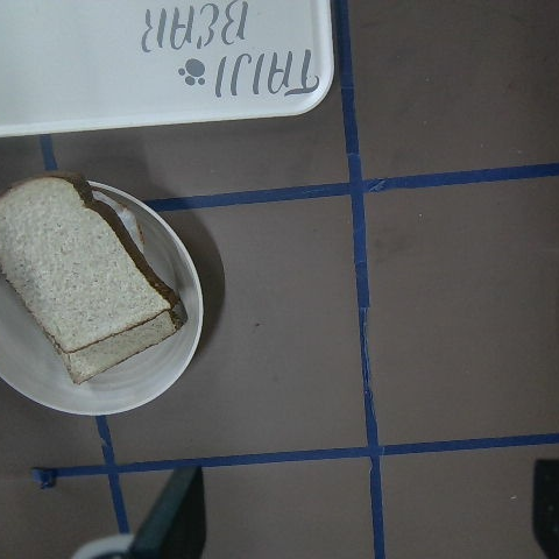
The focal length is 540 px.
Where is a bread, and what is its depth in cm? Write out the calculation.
Position in the image: (70, 259)
Edges: (22, 181), (135, 353)
Span in the image = √((135 − 22)² + (353 − 181)²) = 206 px
Physical span ≈ 15.9 cm
Depth = focal length × physical span / span in the image = 540 × 15.9 / 206 = 41.7 cm
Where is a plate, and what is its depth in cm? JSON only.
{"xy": [23, 358], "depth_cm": 46.4}
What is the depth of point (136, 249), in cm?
42.5
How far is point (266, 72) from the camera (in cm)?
41.3
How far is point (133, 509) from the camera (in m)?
0.51
